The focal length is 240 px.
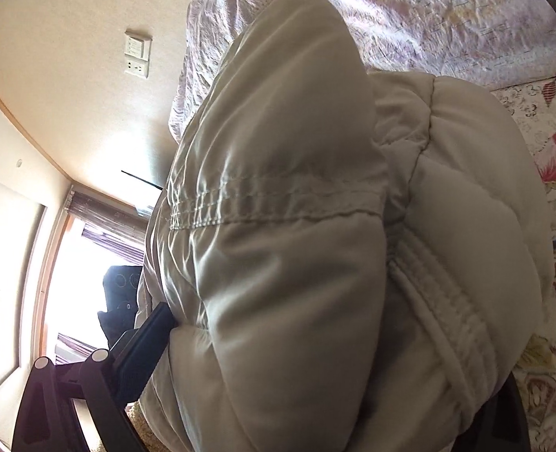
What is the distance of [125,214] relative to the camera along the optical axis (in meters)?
2.213

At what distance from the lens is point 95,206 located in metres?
2.035

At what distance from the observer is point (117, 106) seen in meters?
0.723

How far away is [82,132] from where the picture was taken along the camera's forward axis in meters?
0.967

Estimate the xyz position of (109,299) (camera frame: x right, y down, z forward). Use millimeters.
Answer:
(-228, 98, 257)

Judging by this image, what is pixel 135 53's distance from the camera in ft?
1.492

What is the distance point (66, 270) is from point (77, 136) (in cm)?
184.2

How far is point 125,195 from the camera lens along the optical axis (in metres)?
1.923

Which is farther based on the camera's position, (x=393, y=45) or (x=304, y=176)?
(x=393, y=45)

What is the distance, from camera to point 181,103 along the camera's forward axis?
0.488m

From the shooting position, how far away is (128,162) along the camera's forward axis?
1316 mm

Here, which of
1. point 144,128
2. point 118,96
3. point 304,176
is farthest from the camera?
point 144,128

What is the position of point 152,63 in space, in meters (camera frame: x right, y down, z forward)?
(-0.346, -0.461, 0.496)

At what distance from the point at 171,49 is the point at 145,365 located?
0.657 meters

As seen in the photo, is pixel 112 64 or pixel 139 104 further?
pixel 139 104

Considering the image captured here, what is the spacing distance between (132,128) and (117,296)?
926mm

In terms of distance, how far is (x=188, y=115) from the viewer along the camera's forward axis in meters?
0.480

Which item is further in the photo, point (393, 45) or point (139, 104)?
point (139, 104)

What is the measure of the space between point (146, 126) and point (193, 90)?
61.0 centimetres

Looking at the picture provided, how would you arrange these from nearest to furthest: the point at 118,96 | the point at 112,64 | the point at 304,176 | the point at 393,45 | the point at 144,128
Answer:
the point at 304,176 < the point at 393,45 < the point at 112,64 < the point at 118,96 < the point at 144,128

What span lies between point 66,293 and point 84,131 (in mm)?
2035

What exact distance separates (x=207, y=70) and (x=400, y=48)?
11.99 inches

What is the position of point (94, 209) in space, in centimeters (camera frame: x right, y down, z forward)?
(-194.7, -20.0, 202.3)
